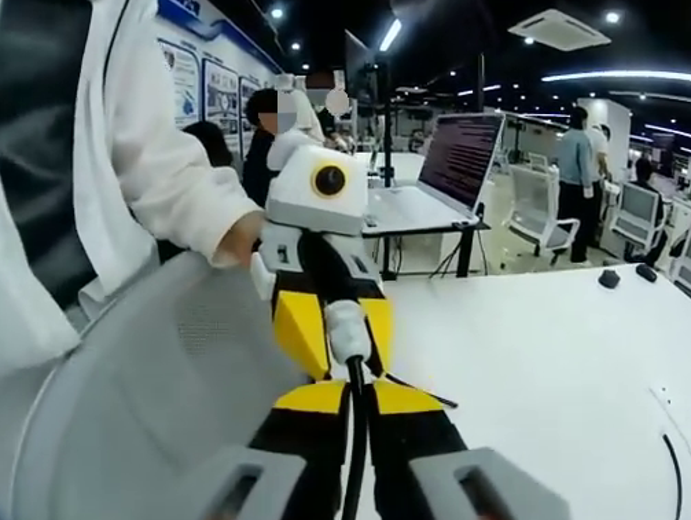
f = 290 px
**Pixel [535, 112] closer than pixel [563, 167]?
A. No
B. Yes**
A

**Who's farther from the camera here, pixel [309, 165] or pixel [502, 270]?
A. pixel [309, 165]
B. pixel [502, 270]**
B

**Order pixel [459, 230] and pixel [382, 79] by distance to the camera: which is closest?
A. pixel [382, 79]
B. pixel [459, 230]**
B

**Depth to pixel [563, 315], please.
A. 0.31 m
B. 0.49 m**
B

**How far apart, point to point, are pixel [502, 270] and pixel [535, 112]?
A. 7.62 m
B. 4.78 m
C. 12.15 m**
B

